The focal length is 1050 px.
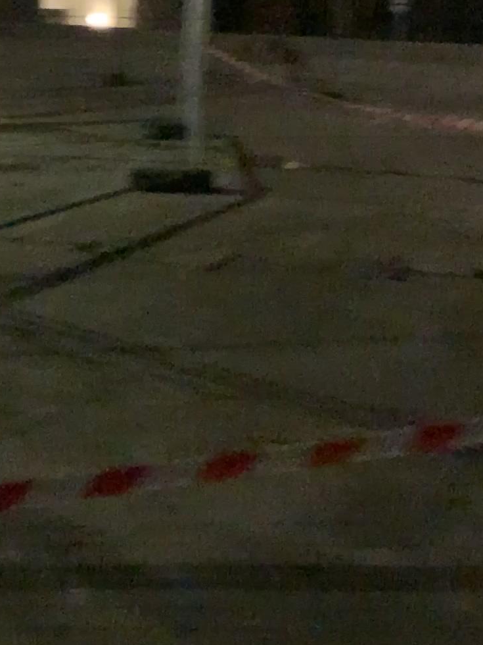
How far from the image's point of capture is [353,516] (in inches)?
122

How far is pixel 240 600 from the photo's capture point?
8.57ft

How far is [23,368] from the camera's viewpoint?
401cm

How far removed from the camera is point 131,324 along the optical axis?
460cm

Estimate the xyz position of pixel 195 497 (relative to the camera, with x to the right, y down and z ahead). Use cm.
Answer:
(-14, 51, 316)

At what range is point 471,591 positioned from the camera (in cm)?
274

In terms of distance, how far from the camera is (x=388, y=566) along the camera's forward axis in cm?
283

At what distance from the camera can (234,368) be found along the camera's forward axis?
4.17 metres

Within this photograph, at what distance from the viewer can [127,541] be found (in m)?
2.85

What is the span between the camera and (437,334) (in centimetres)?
468
